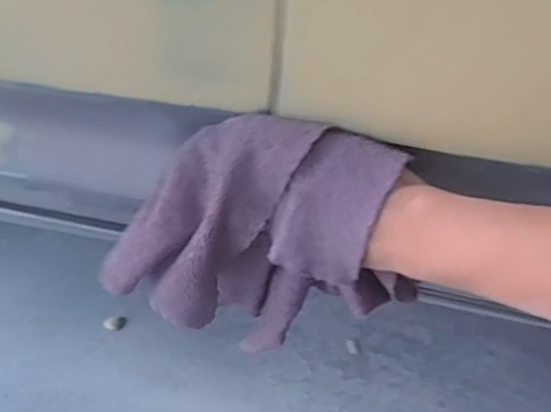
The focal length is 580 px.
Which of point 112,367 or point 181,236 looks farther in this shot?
point 112,367

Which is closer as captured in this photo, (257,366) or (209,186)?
(209,186)

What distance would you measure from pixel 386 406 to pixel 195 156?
460 millimetres

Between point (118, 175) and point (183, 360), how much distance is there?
1.223 ft

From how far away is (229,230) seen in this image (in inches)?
17.16

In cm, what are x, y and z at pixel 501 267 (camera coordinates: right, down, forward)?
(11.7, 3.2, 30.9)

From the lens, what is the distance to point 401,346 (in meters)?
0.791

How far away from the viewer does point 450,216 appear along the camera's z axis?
13.28 inches

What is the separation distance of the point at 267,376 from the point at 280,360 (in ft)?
0.105

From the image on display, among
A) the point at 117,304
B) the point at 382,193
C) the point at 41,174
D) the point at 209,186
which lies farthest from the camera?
the point at 117,304

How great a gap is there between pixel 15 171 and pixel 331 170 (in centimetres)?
29.9

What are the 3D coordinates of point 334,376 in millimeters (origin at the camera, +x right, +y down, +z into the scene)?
(77, 224, 760)

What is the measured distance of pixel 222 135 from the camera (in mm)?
419

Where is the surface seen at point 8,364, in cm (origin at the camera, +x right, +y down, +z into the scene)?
(-38.0, 22.6, 78.9)

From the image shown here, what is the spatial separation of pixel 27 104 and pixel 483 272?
1.193 ft

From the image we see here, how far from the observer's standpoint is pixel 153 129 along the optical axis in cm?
44.4

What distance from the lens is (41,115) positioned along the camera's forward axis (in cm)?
46.5

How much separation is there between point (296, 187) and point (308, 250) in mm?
46

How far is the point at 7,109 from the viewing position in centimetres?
47.2

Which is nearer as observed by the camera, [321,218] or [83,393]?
[321,218]

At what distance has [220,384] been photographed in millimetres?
745

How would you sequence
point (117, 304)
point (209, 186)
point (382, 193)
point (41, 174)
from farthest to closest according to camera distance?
1. point (117, 304)
2. point (41, 174)
3. point (209, 186)
4. point (382, 193)

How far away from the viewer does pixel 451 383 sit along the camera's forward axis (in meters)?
0.750
